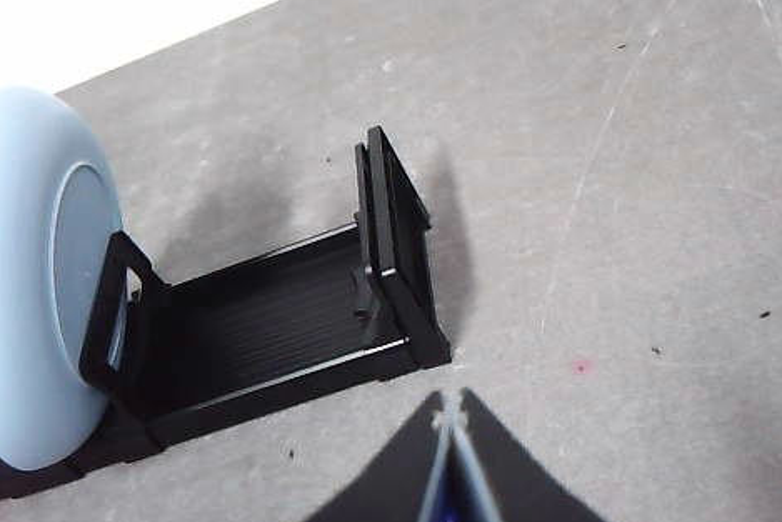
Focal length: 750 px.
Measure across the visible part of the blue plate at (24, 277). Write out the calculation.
Real size ≈ 18.1 cm
Edge pixels: (11, 466), (46, 92)
Size in pixels = √((46 - 11)² + (466 - 92)²) = 376 px
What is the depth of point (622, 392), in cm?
35.7
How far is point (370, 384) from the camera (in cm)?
41.1
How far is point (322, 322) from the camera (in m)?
0.445
